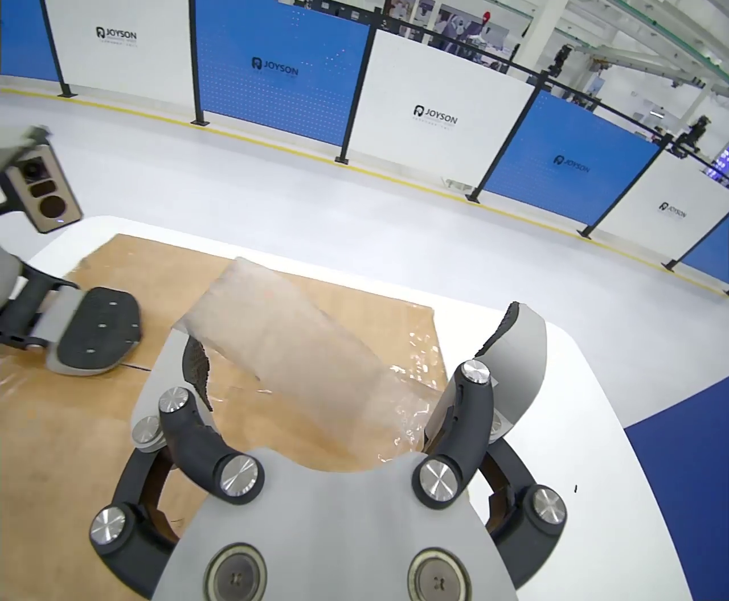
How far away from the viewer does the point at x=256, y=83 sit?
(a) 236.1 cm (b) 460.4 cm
(a)
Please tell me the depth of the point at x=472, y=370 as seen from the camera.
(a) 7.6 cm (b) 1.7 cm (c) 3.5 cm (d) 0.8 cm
(a)
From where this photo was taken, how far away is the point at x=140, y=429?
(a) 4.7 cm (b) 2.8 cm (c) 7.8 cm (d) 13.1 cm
(c)
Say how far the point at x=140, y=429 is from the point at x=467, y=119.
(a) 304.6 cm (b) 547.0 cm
(a)
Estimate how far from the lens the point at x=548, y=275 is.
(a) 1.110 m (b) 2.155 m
(b)
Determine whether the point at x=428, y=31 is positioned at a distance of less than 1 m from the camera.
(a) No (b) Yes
(a)
